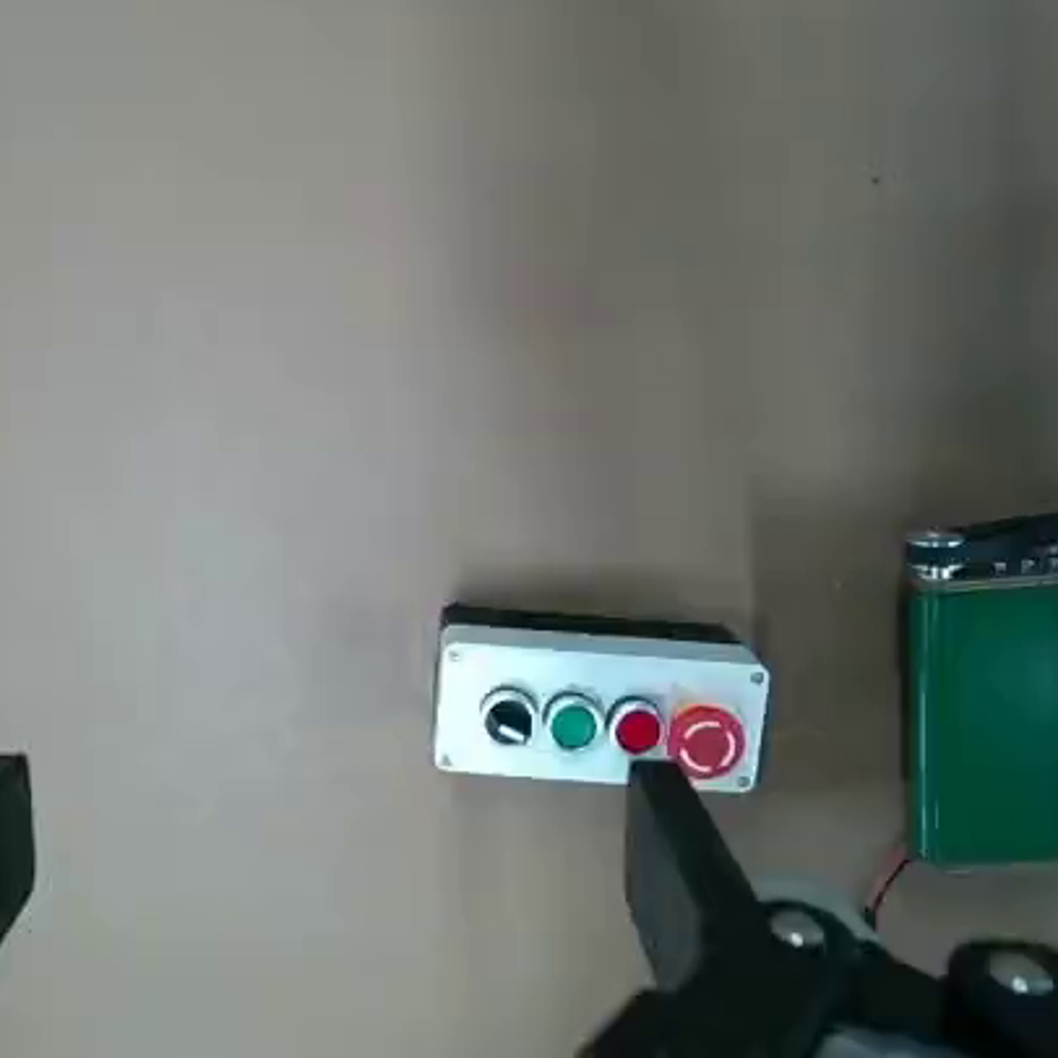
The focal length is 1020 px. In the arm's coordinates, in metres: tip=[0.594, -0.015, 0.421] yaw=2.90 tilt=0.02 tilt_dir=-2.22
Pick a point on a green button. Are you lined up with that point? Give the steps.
Green button: at (574, 725)
Where the gripper would land: (383, 453)
Offset right in the picture ~ 0.099 m
Offset up in the picture ~ -0.132 m
Picture right, in the arm's axes = (cos(yaw), sin(yaw)) = (cos(2.90), sin(2.90)) = (-0.971, 0.239)
Picture up, in the arm's axes = (-sin(yaw), cos(yaw)) = (-0.239, -0.971)
Move = offset right * picture right + offset up * picture up = 0.099 * (-0.971, 0.239) + (-0.132) * (-0.239, -0.971) = (-0.065, 0.152) m
New position = tip + move = (0.594, -0.015) + (-0.065, 0.152) = (0.529, 0.137) m
Distance to move = sqrt((-0.065)**2 + 0.152**2) = 0.165 m
Lined up (within 0.02 m)? 0.165 >= 0.02, so no
